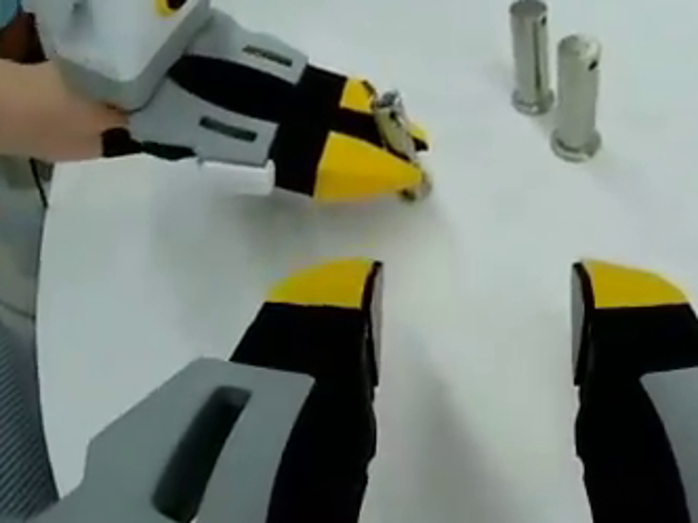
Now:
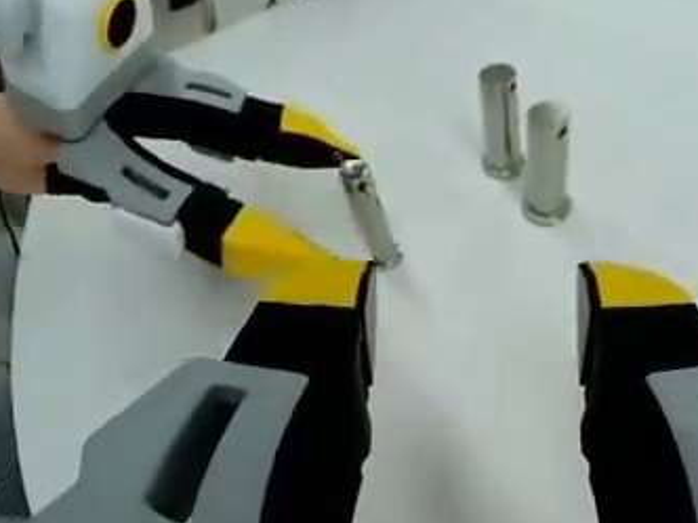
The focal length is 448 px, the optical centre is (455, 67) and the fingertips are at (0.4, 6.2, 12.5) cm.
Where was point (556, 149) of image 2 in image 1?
[587, 84]
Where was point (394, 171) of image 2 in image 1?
[423, 106]
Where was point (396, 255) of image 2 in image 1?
[425, 185]
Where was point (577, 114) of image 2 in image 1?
[606, 52]
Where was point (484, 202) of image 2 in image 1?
[514, 138]
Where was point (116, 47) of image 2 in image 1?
[174, 10]
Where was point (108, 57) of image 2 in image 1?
[165, 22]
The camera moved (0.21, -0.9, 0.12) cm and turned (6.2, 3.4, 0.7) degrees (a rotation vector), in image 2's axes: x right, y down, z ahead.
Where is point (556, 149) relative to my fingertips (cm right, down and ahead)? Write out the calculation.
Match in image 1: (587, 84)
Lens distortion: too large to triangulate
Estimated depth ≈ 19.3 cm
Right of the camera ≈ 4.5 cm
Down from the camera ≈ 3.6 cm
From the fingertips = (right, down, depth) - fingertips = (4.5, 3.6, 19.3) - (0.4, 6.2, 12.5) = (4.1, -2.6, 6.8) cm
Between the fingers? no
